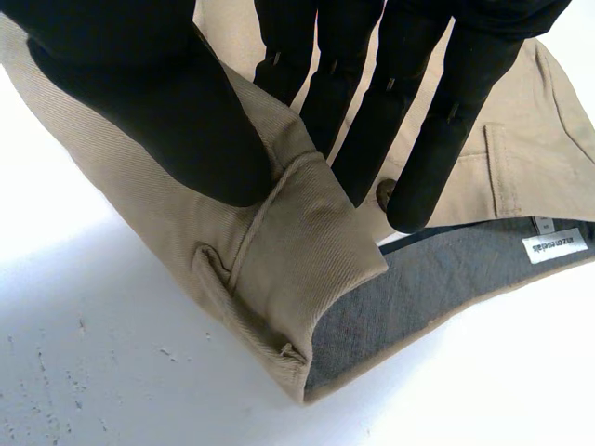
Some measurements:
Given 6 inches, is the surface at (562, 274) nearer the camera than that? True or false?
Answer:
False
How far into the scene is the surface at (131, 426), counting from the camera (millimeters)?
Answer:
123
